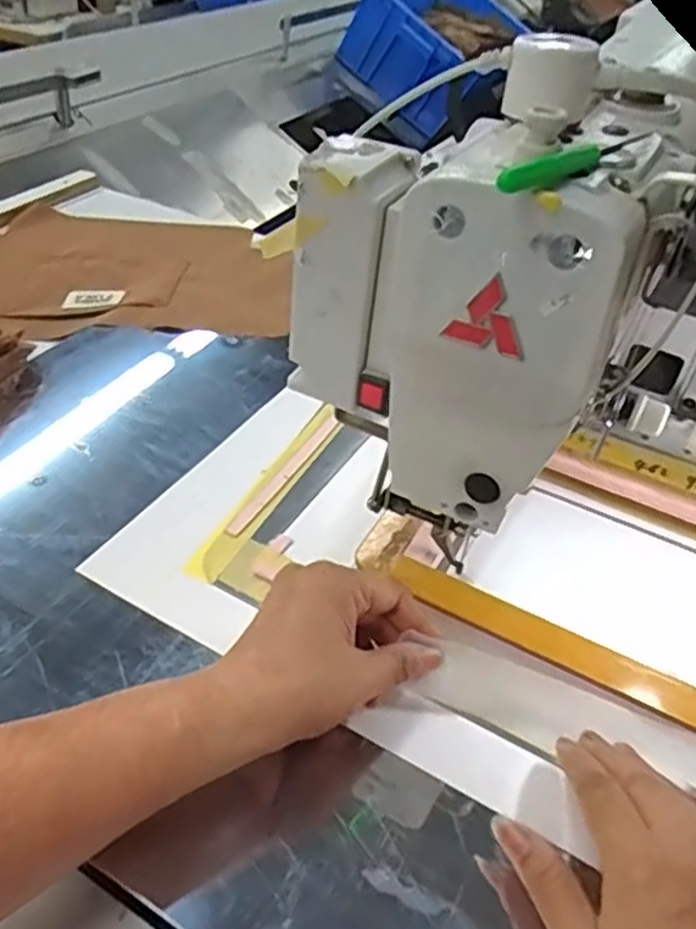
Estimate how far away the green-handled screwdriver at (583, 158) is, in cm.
30.4
